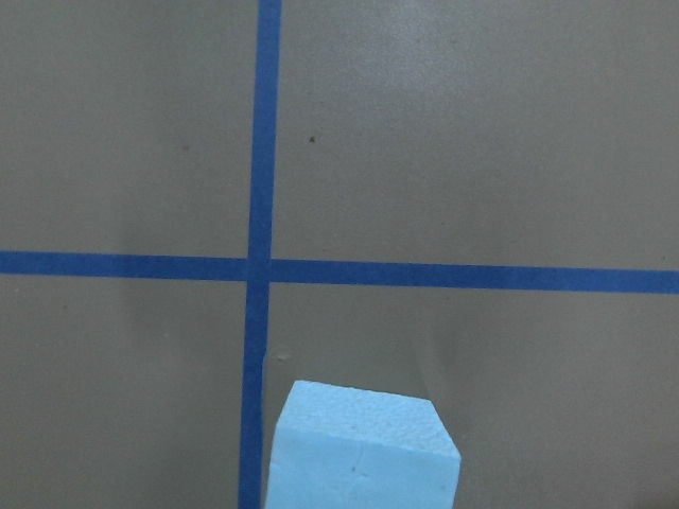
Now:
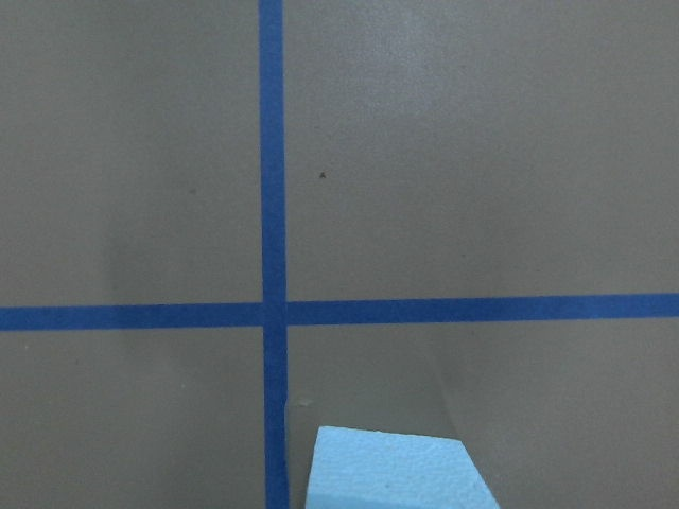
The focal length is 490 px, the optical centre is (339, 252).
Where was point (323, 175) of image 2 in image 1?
[312, 139]
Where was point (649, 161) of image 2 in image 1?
[626, 143]
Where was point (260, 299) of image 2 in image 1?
[245, 255]
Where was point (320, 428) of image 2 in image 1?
[296, 382]
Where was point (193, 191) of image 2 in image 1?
[186, 147]
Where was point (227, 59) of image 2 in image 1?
[226, 22]
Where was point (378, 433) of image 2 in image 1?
[351, 389]
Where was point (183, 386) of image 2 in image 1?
[166, 335]
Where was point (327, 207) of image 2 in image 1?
[314, 170]
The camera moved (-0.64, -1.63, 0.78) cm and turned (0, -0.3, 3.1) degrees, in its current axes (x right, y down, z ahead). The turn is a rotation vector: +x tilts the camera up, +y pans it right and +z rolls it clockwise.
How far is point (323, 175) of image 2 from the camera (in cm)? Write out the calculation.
Same point in image 1: (312, 139)
Lens distortion: small
Corrected for the turn = (312, 139) rotated by (0, 0.3, -3.1) degrees = (309, 141)
Disparity in y = 141 - 175 = -34 px
Pixels from centre = 141 - 252 = -111 px
Depth = (focal length * move down - pixels from centre * move ahead) / disparity = (490 * (-1.63) - (-111) * 0.78) / (-34) = (-798.7 - (-86.58)) / (-34) = -712.12 / (-34) = 20.9 cm
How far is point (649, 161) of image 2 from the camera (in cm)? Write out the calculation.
Same point in image 1: (626, 143)
Lens distortion: small
Corrected for the turn = (626, 143) rotated by (0, 0.3, -3.1) degrees = (623, 127)
Disparity in y = 127 - 161 = -34 px
Pixels from centre = 127 - 252 = -125 px
Depth = (focal length * move down - pixels from centre * move ahead) / disparity = (490 * (-1.63) - (-125) * 0.78) / (-34) = (-798.7 - (-97.5)) / (-34) = -701.2 / (-34) = 20.6 cm
